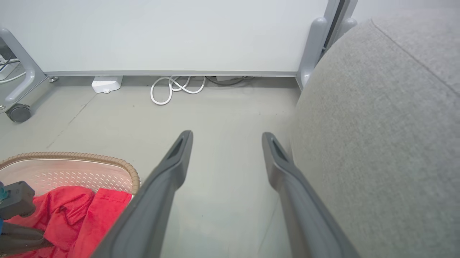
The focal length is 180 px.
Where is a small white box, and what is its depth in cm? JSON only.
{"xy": [105, 84], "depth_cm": 64.2}
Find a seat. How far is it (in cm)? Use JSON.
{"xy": [377, 125], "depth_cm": 13.7}
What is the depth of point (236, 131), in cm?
51.8
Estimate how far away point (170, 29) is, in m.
0.492
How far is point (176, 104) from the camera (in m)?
0.599
